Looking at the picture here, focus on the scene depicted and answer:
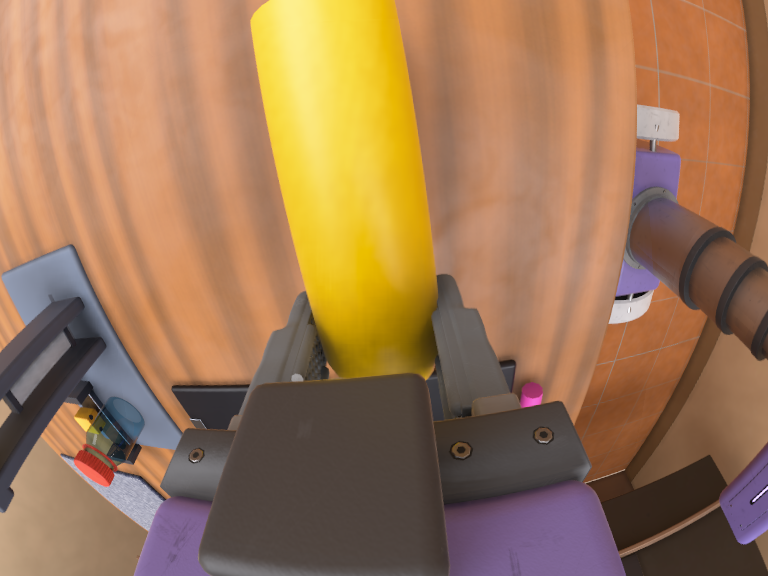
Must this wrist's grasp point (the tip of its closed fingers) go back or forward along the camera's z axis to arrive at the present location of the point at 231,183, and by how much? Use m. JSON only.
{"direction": "forward", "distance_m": 0.023}

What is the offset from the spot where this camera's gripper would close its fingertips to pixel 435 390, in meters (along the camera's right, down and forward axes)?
(0.042, 0.069, 0.094)

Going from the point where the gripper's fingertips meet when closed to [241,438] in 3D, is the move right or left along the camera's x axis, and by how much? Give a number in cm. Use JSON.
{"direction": "left", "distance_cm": 1.9}

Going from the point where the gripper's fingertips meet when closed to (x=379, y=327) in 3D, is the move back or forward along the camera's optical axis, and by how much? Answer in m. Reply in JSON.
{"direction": "back", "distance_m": 0.042}

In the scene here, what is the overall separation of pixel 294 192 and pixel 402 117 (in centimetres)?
4.1

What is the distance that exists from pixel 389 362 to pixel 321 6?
0.119 meters

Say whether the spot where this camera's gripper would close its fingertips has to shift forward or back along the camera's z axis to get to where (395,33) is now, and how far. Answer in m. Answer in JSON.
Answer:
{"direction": "back", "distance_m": 0.070}

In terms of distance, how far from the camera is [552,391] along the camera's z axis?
27.0 centimetres

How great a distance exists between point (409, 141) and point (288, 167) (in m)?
0.039

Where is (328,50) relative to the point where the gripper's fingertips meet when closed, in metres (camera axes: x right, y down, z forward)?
(-0.013, -0.076, -0.079)

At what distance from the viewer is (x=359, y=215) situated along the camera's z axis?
0.100 metres

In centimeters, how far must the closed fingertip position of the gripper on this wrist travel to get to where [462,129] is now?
10.5

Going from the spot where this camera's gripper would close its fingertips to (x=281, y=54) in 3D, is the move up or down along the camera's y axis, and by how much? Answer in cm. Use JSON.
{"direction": "up", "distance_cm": 7.8}

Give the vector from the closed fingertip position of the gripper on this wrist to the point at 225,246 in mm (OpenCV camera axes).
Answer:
(-98, -36, 43)

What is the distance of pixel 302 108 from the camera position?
0.087 m

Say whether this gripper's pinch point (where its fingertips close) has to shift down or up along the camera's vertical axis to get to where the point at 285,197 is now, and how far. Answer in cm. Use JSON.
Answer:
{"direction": "up", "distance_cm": 4.0}

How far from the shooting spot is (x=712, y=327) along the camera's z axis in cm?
114.3

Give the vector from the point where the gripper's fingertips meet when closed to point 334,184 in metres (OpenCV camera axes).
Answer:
(-0.012, -0.039, -0.062)

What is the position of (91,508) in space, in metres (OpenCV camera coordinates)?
(-1.970, 1.485, 1.352)

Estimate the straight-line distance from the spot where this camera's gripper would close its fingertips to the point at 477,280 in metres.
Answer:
0.085
